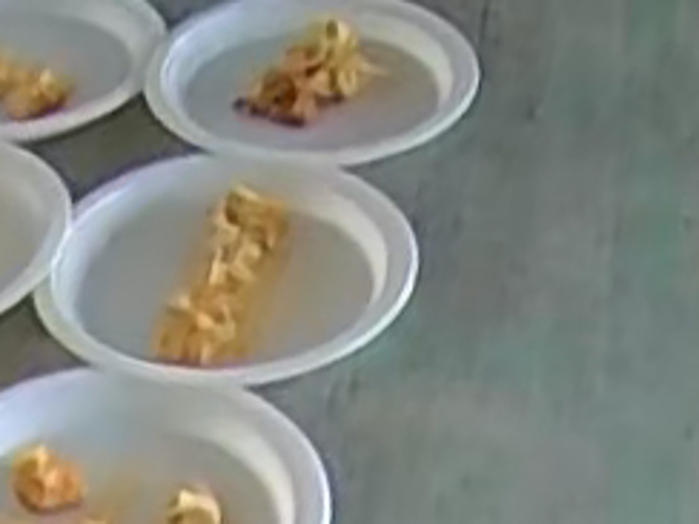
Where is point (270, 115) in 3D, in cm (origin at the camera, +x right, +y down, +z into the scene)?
(-5.1, -9.4, 110.1)

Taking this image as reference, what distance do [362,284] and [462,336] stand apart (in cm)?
8.7

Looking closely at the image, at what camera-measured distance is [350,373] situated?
2.895 ft

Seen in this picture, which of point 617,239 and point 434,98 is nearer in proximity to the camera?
point 617,239

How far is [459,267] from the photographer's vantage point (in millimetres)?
960

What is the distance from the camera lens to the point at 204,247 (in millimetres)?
981

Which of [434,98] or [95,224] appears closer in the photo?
[95,224]

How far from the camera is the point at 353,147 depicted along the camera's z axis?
1.050 metres

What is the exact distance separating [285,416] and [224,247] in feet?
0.422

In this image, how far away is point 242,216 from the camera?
977mm

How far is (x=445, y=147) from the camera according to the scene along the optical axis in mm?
1067

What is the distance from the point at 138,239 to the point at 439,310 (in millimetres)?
187

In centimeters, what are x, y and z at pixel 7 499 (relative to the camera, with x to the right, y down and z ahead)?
(-16.9, 11.7, 83.0)

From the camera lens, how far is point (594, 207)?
1037mm

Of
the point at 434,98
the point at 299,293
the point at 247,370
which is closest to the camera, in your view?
the point at 247,370

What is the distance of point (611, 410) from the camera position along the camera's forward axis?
2.804ft

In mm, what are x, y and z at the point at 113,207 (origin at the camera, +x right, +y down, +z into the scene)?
(-137, -32, 989)

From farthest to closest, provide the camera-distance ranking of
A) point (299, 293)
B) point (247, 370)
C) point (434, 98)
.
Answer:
point (434, 98) → point (299, 293) → point (247, 370)

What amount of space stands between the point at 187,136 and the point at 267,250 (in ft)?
0.513

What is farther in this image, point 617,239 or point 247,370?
point 617,239

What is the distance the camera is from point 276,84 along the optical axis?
111.2 cm

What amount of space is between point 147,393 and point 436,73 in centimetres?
37.3

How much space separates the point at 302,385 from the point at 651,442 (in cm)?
17.6
